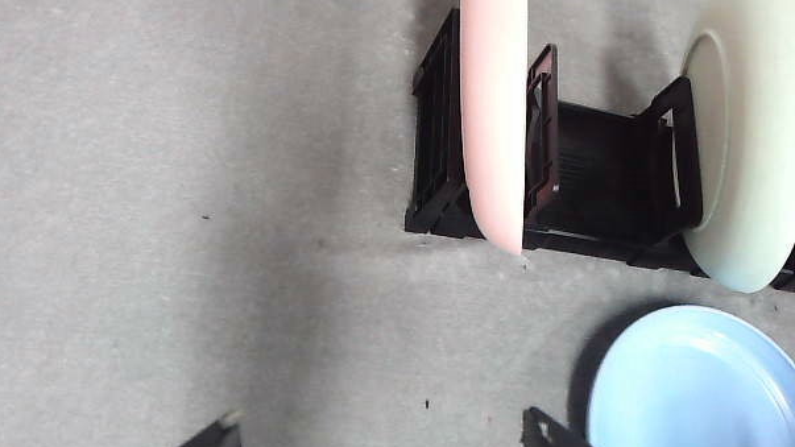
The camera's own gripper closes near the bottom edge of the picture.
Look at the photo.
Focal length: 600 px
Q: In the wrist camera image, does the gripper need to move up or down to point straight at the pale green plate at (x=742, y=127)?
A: up
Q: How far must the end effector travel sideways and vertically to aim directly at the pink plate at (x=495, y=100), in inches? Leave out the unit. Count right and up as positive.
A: 1.8, 2.2
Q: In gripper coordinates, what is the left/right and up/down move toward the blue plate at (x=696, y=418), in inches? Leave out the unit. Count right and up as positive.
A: 8.5, -6.3
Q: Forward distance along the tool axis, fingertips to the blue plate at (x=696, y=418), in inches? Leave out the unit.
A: 9.9
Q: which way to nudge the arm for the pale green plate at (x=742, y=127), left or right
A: right
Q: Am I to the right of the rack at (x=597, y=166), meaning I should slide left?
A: No.
